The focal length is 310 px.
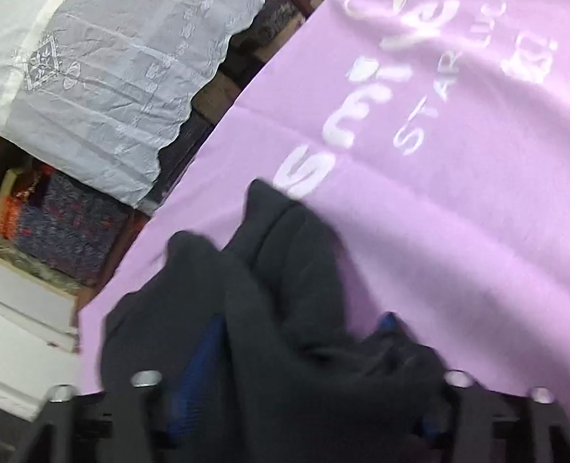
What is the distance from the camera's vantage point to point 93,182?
2.933ft

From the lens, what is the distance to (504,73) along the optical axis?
122 mm

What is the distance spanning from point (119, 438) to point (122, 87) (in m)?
0.987

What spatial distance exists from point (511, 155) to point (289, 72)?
12.40 inches

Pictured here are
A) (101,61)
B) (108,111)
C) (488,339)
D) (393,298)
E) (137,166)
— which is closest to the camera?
(488,339)

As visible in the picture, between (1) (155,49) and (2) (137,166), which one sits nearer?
(1) (155,49)

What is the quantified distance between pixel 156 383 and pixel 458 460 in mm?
77

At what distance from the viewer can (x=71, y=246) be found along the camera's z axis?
1164 mm

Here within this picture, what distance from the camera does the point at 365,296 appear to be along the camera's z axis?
13.5cm

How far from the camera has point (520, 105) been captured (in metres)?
0.110

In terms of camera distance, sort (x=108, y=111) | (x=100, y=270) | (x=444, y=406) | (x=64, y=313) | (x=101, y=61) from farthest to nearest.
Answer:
(x=100, y=270) → (x=64, y=313) → (x=108, y=111) → (x=101, y=61) → (x=444, y=406)

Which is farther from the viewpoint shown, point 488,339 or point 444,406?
point 488,339

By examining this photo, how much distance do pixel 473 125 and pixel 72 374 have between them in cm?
146.5

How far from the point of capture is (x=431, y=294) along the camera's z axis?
11.1 centimetres

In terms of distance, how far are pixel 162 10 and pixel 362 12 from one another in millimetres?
733

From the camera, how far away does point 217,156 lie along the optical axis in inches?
15.43

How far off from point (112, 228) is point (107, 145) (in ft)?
1.521

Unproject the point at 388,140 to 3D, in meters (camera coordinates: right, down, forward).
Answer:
(0.062, -0.055, 0.173)

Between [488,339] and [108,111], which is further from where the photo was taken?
[108,111]

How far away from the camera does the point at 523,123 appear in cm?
10.6

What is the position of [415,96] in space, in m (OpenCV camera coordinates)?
(0.083, -0.088, 0.172)

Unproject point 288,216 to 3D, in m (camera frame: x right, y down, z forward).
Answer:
(0.002, -0.008, 0.150)

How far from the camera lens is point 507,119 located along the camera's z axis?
114 millimetres
